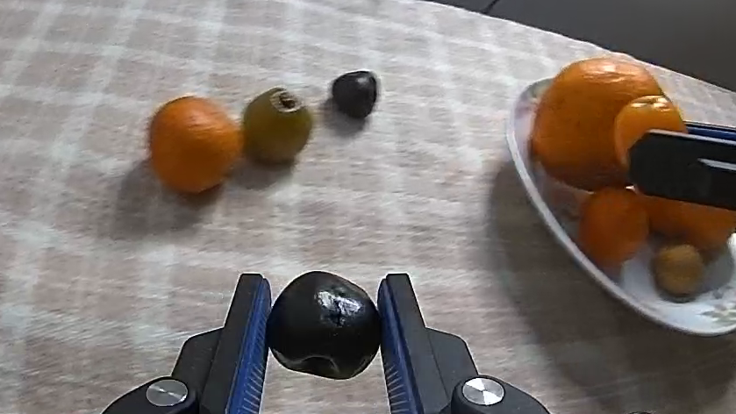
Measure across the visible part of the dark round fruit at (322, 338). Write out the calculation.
Actual size ≈ 2.3 cm
Opposite edges: (314, 375), (337, 275)
Size in the image = √((337 - 314)² + (375 - 275)²) = 103 px
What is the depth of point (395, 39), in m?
0.344
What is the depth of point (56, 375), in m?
0.146
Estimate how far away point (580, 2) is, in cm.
55.8
